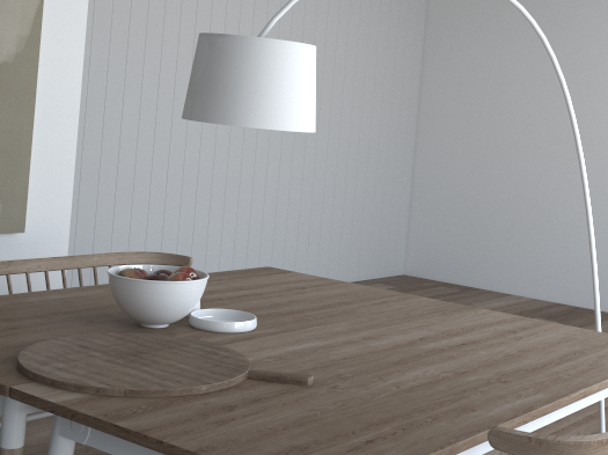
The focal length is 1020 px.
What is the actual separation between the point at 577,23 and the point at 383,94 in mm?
1812

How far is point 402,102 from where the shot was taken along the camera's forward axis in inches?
371

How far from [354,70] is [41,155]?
4377 mm

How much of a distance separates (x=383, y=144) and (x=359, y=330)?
6.00 m

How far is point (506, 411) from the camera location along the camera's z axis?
2.57 m

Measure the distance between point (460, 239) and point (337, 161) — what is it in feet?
4.92

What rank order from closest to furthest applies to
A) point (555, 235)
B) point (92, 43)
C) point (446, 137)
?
1. point (92, 43)
2. point (555, 235)
3. point (446, 137)

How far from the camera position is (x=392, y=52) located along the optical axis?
30.2ft

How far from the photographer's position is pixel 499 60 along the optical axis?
911cm

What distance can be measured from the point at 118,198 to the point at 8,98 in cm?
231

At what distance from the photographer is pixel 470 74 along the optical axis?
9.29 metres

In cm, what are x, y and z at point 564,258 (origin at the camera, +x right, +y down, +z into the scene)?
(226, 27, 881)

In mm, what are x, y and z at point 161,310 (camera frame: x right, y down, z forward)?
(-425, 247, 3140)

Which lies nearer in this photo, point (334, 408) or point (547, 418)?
point (334, 408)

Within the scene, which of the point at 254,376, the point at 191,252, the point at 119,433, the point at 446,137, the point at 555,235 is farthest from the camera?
the point at 446,137

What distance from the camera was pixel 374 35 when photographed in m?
8.94

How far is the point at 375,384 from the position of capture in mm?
2733

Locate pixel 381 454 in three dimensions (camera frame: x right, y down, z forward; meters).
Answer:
(0.17, 0.47, 2.18)

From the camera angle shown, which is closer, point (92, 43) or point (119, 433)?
point (119, 433)

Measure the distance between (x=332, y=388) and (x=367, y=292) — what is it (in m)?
1.51

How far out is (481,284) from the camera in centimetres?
932

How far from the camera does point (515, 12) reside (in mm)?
8984

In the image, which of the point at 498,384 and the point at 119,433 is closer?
the point at 119,433
